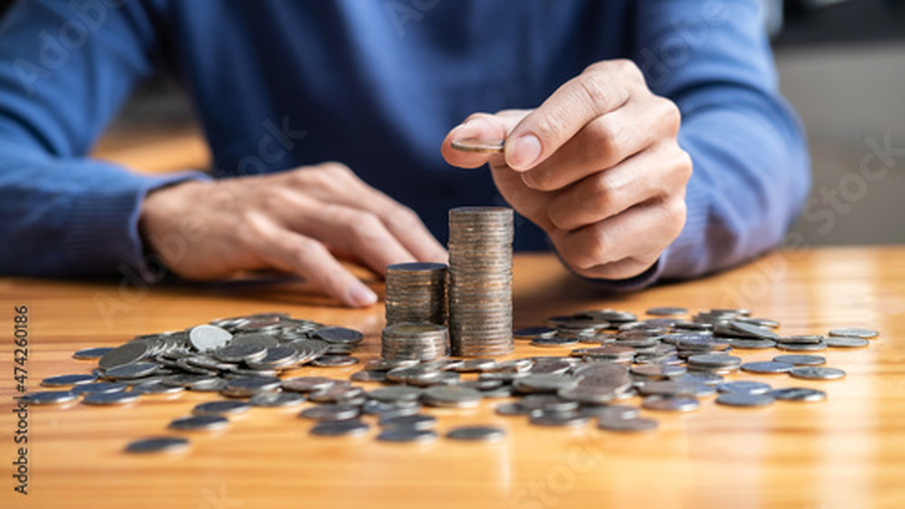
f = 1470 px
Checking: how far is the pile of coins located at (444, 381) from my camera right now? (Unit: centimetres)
About 53.6 cm.
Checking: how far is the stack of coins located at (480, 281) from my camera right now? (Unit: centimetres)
About 58.2 cm.
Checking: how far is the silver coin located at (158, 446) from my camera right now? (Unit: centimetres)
About 47.7 cm.
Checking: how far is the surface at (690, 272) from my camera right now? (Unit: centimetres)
About 72.9 cm.
